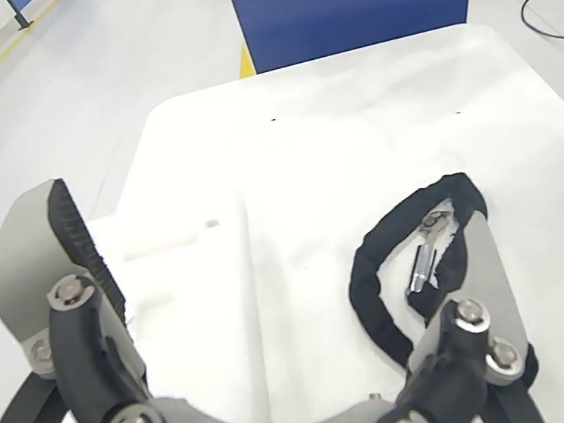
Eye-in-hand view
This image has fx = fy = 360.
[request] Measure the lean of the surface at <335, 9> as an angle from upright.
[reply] about 2 degrees
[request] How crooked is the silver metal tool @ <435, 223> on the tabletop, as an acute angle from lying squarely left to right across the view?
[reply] about 60 degrees
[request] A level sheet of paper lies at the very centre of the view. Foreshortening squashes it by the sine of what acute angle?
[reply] about 49 degrees
